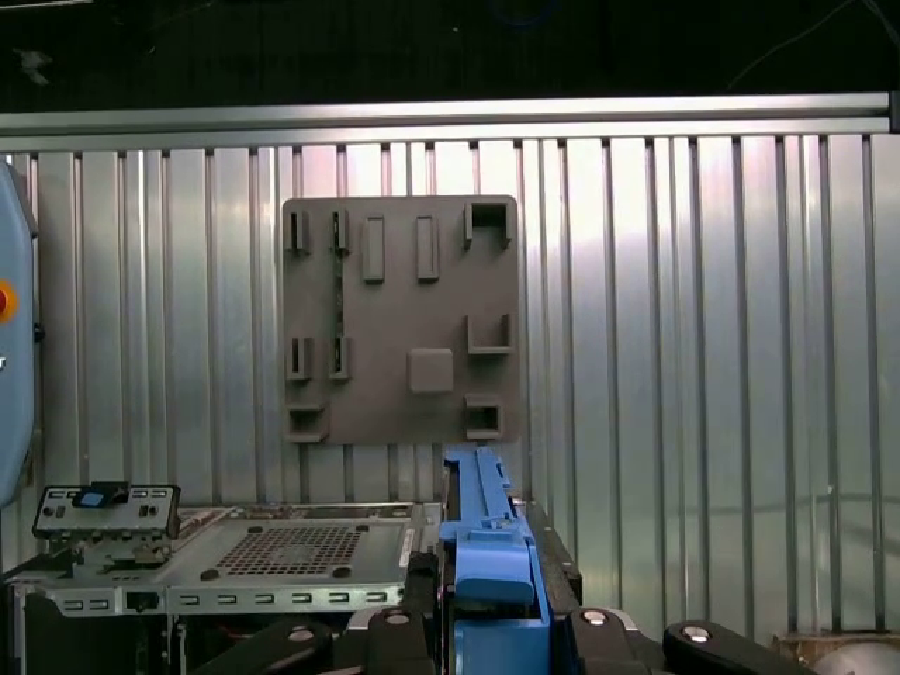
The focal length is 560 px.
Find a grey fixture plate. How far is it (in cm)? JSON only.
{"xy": [401, 284], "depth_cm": 48.5}
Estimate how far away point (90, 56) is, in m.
1.304
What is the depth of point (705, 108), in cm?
49.9
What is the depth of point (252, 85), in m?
1.310
